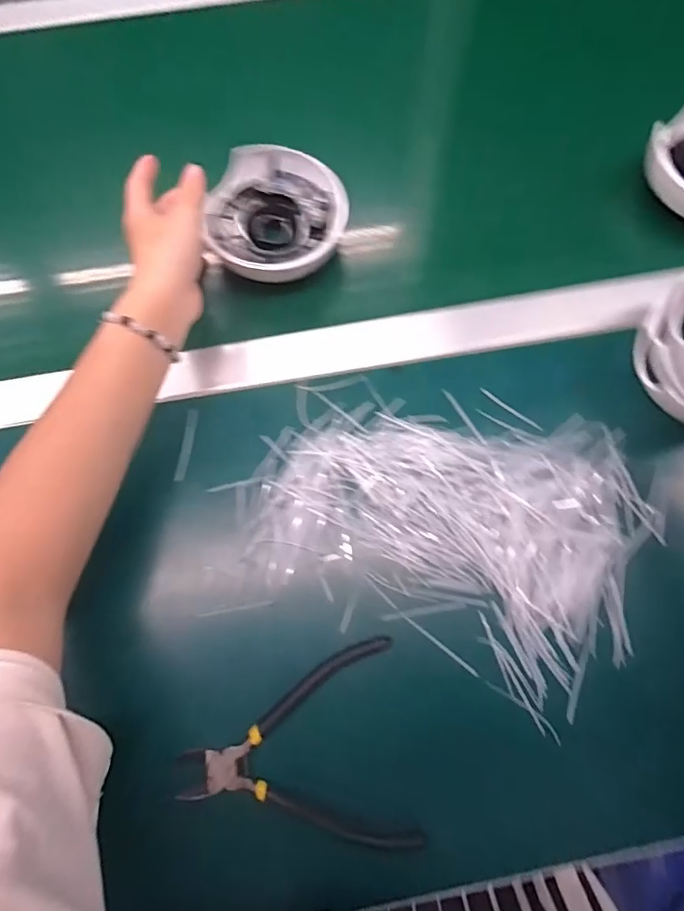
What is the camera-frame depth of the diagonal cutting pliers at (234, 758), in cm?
31.3
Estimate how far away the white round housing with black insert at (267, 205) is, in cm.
40.8
